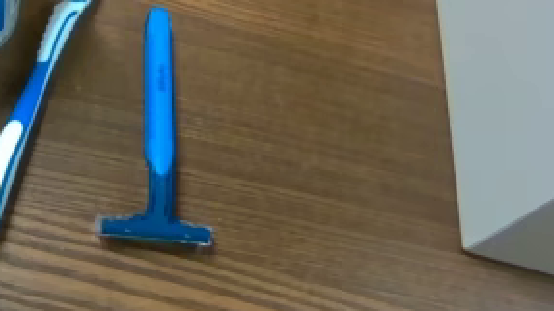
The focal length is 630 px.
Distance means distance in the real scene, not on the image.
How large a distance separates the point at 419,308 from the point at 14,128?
173 millimetres

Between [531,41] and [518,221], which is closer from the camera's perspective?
[518,221]

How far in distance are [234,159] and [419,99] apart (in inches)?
4.23

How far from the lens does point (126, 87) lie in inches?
10.33

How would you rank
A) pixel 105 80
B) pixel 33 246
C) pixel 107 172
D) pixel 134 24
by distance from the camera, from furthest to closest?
pixel 134 24, pixel 105 80, pixel 107 172, pixel 33 246

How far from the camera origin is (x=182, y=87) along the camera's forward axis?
27.3 centimetres

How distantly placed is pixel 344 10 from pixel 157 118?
138 millimetres

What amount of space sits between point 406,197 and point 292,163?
0.053 metres

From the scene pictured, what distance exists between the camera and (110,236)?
0.741 ft

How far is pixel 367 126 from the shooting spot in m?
0.301

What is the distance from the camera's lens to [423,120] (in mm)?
316

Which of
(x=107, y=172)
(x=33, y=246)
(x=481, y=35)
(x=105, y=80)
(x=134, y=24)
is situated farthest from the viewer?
(x=481, y=35)

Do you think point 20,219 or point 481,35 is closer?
point 20,219

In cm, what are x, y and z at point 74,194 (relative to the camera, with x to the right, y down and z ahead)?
(-7.7, 1.5, 22.9)

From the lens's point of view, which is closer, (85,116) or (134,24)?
(85,116)

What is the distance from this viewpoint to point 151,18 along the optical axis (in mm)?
274

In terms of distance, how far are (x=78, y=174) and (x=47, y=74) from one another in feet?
0.146

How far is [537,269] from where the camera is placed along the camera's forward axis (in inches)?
11.33

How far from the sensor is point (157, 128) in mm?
239

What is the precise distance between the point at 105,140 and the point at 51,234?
4.6 cm

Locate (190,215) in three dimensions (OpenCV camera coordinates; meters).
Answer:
(-0.034, 0.023, 0.244)

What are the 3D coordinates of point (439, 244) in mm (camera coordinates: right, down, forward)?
(66, 37, 281)

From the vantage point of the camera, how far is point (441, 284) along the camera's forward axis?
0.271m
